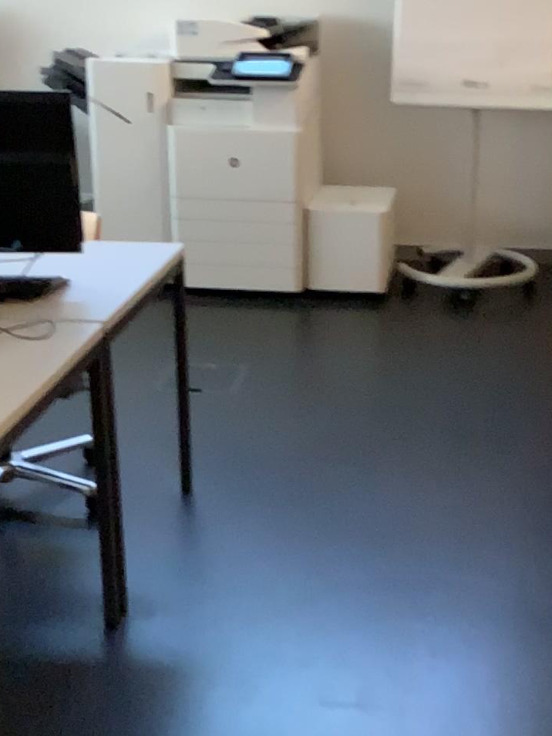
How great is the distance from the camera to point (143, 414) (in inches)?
165

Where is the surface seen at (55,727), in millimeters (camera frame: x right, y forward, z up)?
(-439, 2531, -720)

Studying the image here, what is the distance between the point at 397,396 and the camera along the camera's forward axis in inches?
169

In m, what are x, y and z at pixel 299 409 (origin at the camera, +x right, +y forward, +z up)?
(0.08, 4.18, -0.14)

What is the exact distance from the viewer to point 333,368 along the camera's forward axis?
15.0 ft

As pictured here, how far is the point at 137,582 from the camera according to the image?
306cm

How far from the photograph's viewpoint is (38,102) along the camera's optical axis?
277 cm

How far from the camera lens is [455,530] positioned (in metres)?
3.32

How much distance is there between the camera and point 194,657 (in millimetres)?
2759

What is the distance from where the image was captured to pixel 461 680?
2654mm

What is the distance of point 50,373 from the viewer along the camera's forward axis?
239 cm
